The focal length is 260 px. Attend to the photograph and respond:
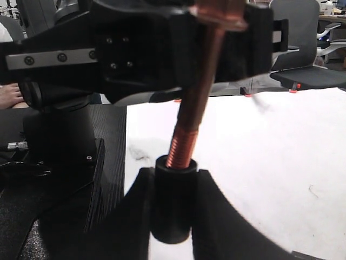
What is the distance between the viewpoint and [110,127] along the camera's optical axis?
56.5 centimetres

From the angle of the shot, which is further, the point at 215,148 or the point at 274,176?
the point at 215,148

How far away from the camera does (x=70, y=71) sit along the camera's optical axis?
0.451 feet

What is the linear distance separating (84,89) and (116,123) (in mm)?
444

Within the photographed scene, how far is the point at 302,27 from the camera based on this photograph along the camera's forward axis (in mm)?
2030

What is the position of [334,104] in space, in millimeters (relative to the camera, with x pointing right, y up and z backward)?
(384, 34, -651)

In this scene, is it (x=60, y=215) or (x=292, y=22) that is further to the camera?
(x=292, y=22)

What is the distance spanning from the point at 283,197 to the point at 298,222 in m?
0.045

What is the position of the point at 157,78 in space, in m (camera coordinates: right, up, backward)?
(-0.007, 0.015, -0.099)

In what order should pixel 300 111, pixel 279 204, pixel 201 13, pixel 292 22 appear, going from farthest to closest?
pixel 292 22 → pixel 300 111 → pixel 279 204 → pixel 201 13

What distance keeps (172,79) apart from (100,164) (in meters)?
0.371

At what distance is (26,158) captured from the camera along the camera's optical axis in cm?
40.9

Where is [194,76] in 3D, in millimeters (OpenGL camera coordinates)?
(5, 13, -82)

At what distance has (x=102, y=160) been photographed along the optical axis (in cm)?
43.6

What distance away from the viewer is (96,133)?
0.539 m

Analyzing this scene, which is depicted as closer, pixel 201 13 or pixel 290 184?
pixel 201 13

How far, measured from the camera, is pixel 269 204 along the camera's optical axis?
34.2 centimetres

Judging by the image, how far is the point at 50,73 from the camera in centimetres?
13.4

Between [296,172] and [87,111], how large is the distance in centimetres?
33.4

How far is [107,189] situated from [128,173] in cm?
4.6

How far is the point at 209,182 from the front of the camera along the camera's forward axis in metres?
0.107

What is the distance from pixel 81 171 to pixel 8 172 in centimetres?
10.4

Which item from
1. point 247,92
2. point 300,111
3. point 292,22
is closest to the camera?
point 300,111
